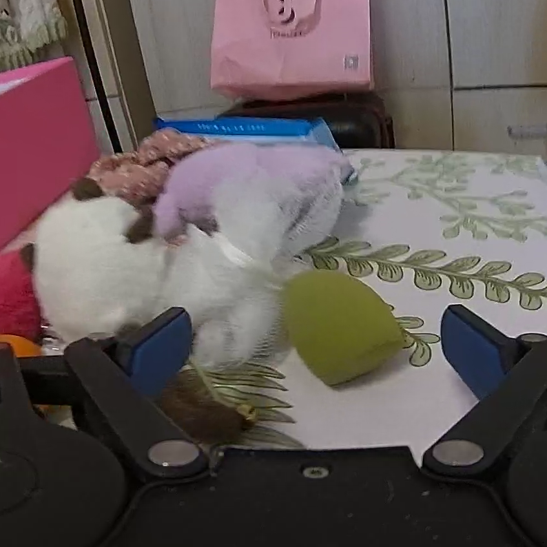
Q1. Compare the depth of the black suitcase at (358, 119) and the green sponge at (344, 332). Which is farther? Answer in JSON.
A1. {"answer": "black suitcase"}

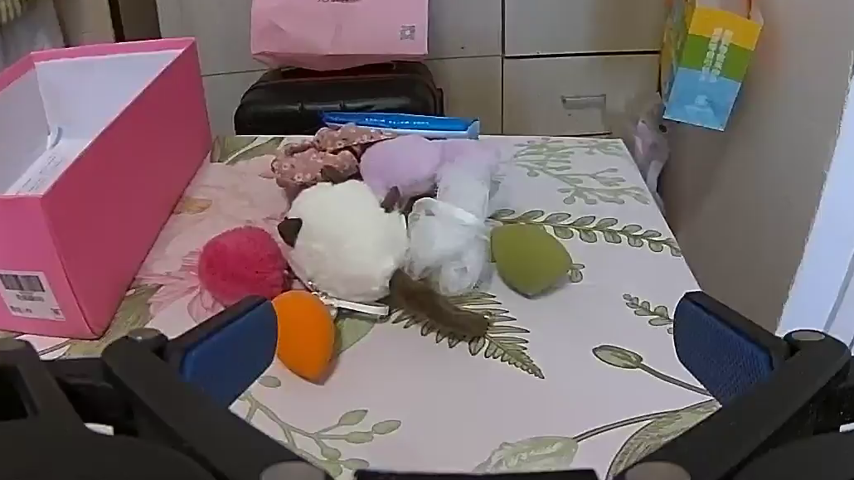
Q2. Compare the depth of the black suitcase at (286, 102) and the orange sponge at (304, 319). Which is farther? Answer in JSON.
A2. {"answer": "black suitcase"}

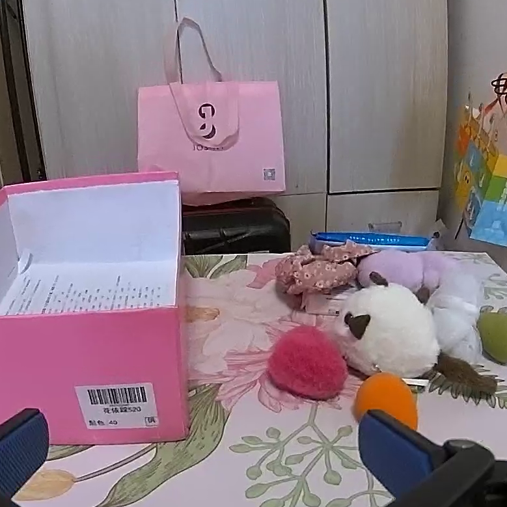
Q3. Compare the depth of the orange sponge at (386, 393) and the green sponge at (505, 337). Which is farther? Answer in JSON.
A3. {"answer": "green sponge"}

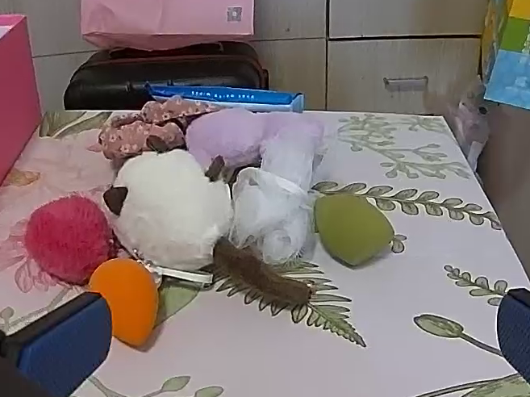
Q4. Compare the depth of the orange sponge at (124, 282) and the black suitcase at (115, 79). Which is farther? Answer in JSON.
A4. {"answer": "black suitcase"}

